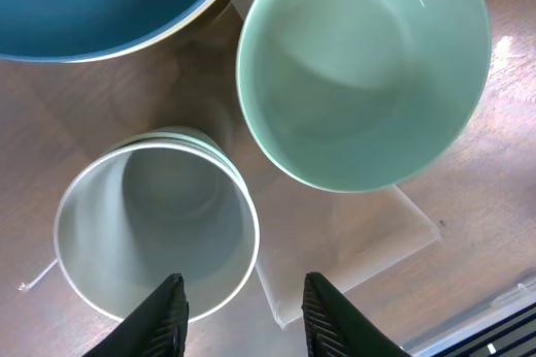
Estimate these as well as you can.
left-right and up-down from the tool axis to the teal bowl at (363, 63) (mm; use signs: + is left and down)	(-77, -39)
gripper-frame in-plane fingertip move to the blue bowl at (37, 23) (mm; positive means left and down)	(99, -66)
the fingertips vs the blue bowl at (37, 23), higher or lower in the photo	lower
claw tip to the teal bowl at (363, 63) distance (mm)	183
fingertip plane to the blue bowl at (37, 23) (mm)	101
